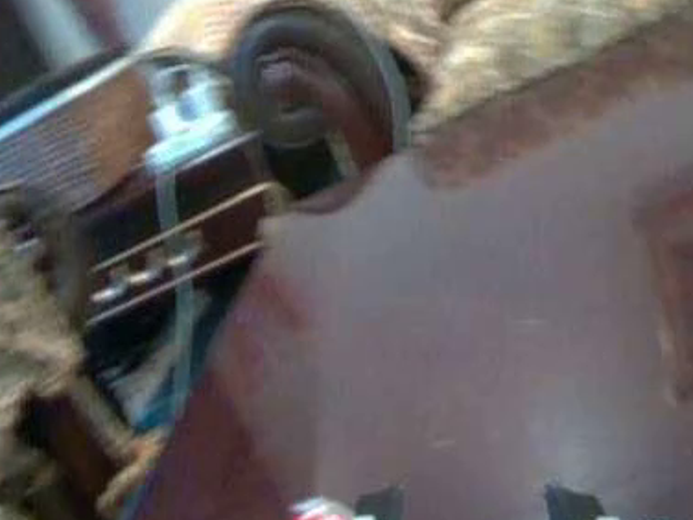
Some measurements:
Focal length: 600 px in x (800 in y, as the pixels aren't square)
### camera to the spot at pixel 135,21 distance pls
2.228 meters from the camera.

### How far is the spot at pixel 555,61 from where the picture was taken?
The spot at pixel 555,61 sits about 1.013 meters away.

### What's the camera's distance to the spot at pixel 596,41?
Approximately 0.978 meters.

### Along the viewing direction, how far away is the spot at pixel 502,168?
0.563 meters, roughly.

